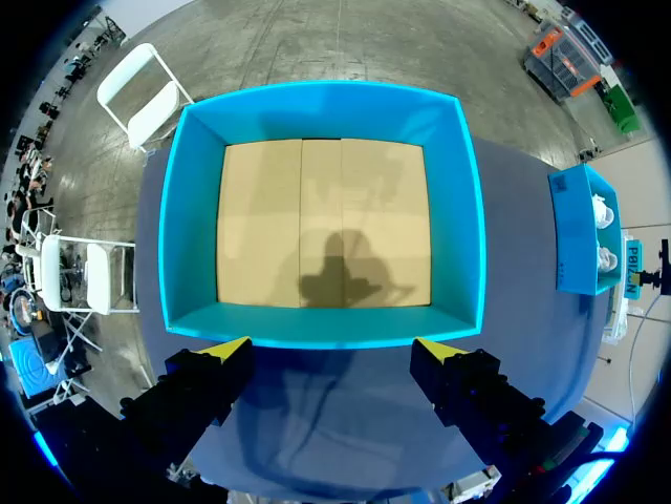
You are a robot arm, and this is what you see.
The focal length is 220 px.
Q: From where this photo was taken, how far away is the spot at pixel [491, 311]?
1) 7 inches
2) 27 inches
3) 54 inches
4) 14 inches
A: 4
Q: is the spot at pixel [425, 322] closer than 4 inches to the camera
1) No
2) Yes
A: 1
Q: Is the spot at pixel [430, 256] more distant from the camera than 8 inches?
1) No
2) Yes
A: 2
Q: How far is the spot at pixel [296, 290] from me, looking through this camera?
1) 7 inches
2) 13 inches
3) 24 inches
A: 2
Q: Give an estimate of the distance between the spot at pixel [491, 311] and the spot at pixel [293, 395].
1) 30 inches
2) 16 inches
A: 2
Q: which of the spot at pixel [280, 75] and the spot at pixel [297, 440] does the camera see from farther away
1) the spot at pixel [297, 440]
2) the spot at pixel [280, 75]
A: 2
